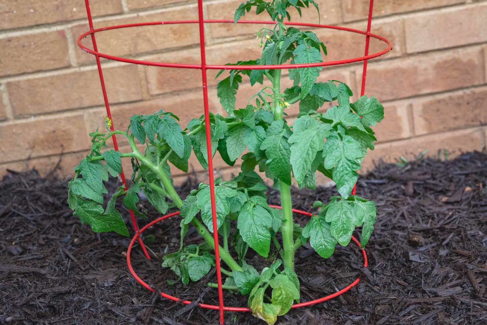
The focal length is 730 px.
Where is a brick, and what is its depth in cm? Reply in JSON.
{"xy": [149, 107], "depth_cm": 110.3}
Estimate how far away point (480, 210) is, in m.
1.01
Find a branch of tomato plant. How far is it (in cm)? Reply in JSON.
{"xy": [284, 185], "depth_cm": 81.5}
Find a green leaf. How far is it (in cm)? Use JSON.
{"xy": [305, 145], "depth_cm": 72.8}
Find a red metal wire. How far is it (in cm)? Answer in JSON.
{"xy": [231, 68], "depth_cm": 73.3}
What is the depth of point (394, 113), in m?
1.15
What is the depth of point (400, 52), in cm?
111.7
